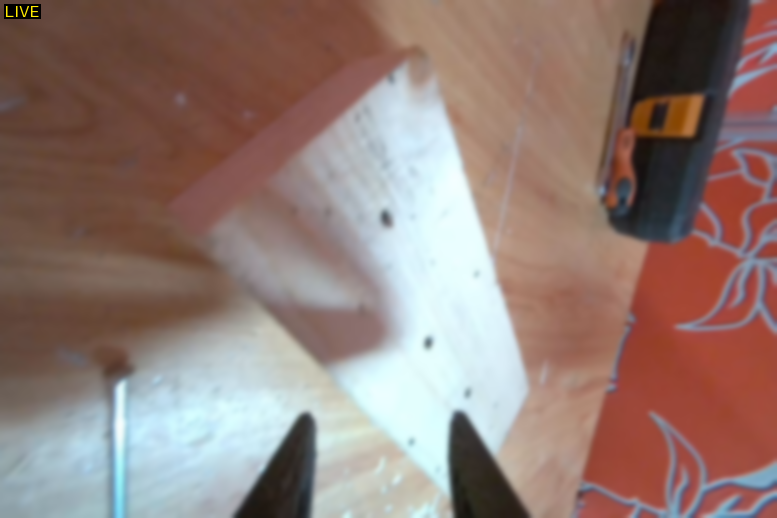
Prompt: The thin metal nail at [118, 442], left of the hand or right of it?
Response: left

